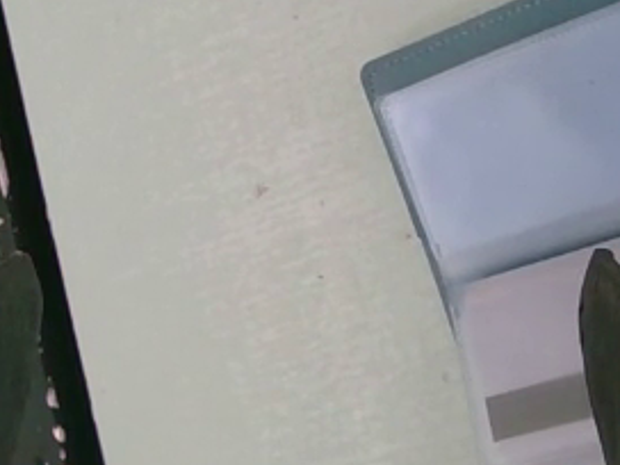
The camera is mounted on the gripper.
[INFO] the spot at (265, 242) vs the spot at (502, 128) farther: the spot at (265, 242)
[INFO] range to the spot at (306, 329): 13.1 in
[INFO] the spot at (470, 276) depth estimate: 11.8 in
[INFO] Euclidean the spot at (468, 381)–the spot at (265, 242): 3.5 in
